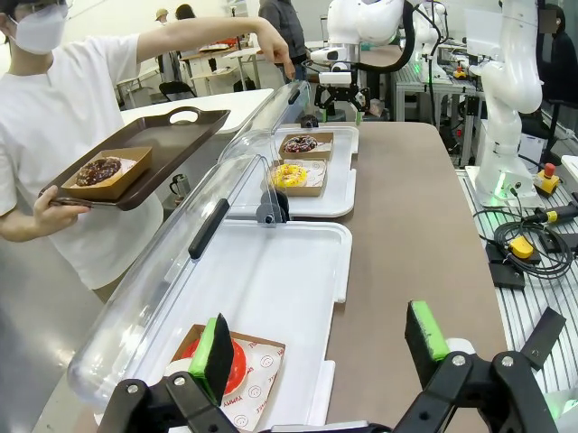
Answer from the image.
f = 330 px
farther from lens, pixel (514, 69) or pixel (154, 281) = Pixel (514, 69).
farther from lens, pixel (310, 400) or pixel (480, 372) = Pixel (310, 400).
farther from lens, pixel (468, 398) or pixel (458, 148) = Pixel (458, 148).
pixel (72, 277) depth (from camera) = 76.4 in.
